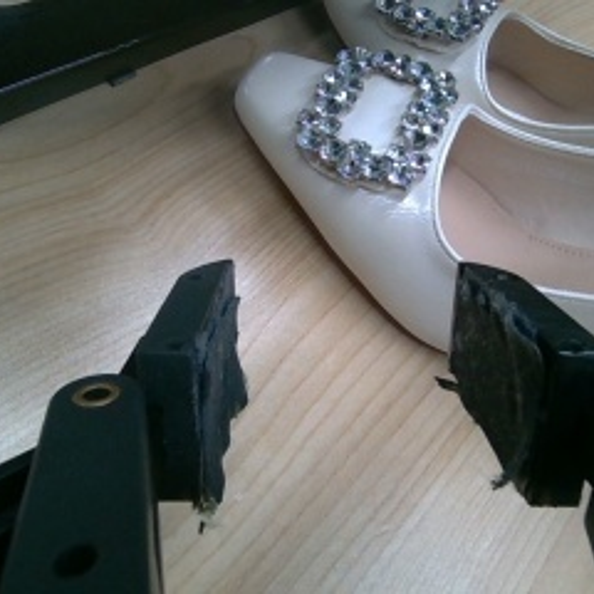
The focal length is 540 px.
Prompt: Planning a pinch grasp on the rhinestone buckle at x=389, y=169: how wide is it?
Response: 4.0cm.

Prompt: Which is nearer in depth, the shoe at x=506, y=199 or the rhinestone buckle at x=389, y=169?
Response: The rhinestone buckle.

